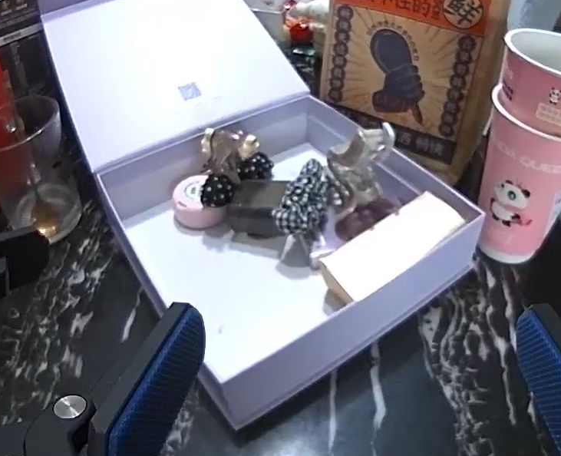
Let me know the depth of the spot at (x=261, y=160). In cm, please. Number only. 42.4
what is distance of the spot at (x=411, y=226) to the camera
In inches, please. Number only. 12.8
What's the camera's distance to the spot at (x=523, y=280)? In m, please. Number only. 0.345
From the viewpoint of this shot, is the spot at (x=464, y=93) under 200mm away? Nope.
